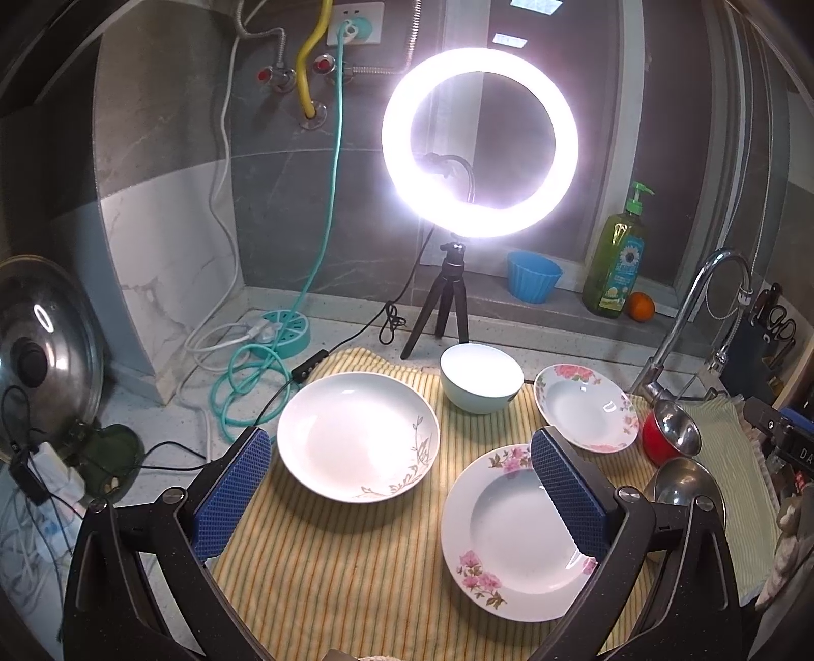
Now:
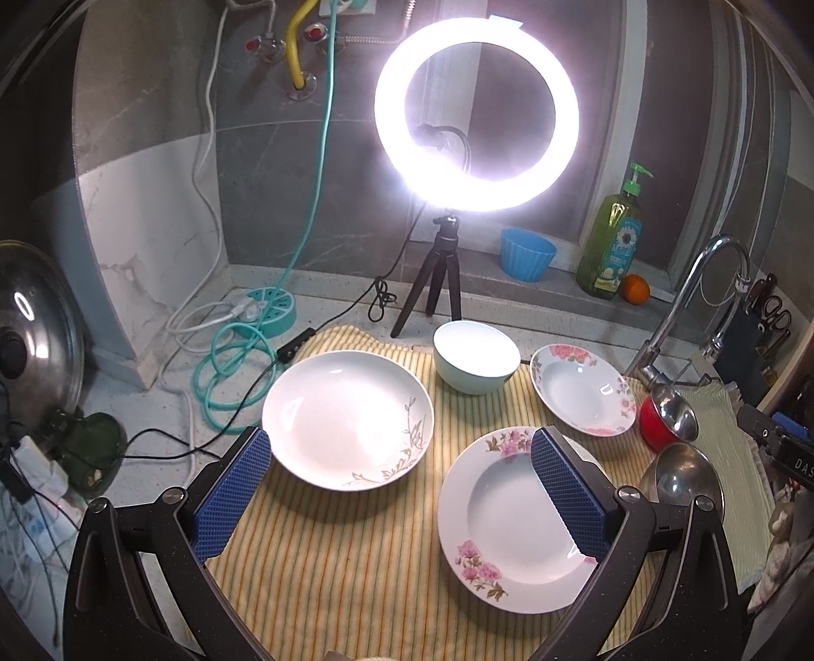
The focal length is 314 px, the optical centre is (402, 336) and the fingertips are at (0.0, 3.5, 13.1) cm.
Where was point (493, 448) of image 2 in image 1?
[496, 465]
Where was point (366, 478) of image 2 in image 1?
[374, 492]
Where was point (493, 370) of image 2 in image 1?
[497, 391]
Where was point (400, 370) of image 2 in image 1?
[408, 390]
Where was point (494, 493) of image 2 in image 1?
[497, 507]
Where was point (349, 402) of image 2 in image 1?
[360, 421]
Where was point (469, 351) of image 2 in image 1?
[475, 372]
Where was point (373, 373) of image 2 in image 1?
[383, 393]
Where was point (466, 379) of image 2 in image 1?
[471, 399]
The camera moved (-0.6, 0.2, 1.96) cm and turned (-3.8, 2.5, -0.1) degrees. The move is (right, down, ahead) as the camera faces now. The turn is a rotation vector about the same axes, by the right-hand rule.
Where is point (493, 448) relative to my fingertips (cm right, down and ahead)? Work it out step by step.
In image 1: (496, 465)
Lens distortion: too large to triangulate
Depth ≈ 28.6 cm
Right of the camera ≈ 9.0 cm
Down from the camera ≈ 11.0 cm
Offset = (right, down, depth) - fingertips = (9.0, 11.0, 28.6) - (0.0, 3.5, 13.1) = (9.0, 7.5, 15.5) cm
Between the fingers? no
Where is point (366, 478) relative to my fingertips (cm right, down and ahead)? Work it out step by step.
In image 1: (374, 492)
Lens distortion: too large to triangulate
Depth ≈ 26.3 cm
Right of the camera ≈ -3.3 cm
Down from the camera ≈ 12.9 cm
Offset = (right, down, depth) - fingertips = (-3.3, 12.9, 26.3) - (0.0, 3.5, 13.1) = (-3.3, 9.4, 13.2) cm
Between the fingers? no
